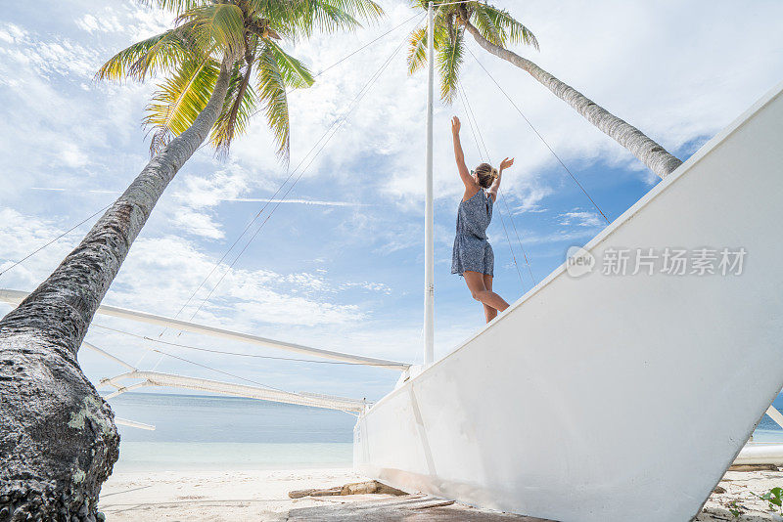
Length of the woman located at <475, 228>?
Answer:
around 1.90m
